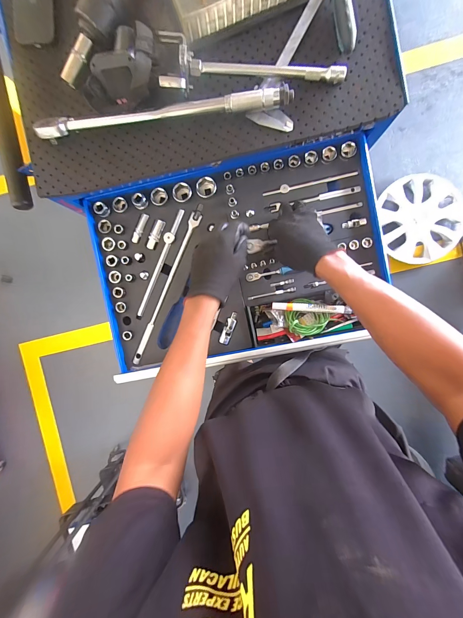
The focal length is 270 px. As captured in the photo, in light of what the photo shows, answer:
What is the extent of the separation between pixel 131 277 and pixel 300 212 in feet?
1.22

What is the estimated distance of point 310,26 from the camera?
45.2 cm

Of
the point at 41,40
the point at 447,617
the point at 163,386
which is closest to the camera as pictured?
the point at 447,617

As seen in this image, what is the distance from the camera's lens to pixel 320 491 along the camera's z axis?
15.7 centimetres

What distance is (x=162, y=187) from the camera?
56.3cm

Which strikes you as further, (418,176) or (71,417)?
(71,417)

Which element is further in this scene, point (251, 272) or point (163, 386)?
point (251, 272)

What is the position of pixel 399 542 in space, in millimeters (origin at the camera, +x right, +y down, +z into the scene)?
(76, 105, 120)

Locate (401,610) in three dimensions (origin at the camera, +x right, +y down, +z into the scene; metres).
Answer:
(0.059, 0.104, 0.092)

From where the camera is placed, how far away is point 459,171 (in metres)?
1.35

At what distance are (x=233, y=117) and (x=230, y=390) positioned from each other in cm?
50.8

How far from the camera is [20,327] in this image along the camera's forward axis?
1.83m

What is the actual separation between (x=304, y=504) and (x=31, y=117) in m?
0.72

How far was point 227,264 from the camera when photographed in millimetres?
428

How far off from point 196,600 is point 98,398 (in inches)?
70.44

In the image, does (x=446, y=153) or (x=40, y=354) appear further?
(x=40, y=354)

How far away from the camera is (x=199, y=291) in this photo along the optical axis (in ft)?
1.37

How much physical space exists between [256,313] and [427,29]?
1.78m

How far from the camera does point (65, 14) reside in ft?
1.61

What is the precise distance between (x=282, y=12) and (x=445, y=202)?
1.30m

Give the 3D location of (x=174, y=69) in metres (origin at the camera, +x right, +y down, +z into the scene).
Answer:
(-0.097, -0.409, 0.453)

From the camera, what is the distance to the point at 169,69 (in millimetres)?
449

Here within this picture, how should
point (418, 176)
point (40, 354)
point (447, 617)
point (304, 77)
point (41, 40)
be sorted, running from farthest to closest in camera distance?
point (40, 354) > point (418, 176) > point (41, 40) > point (304, 77) > point (447, 617)
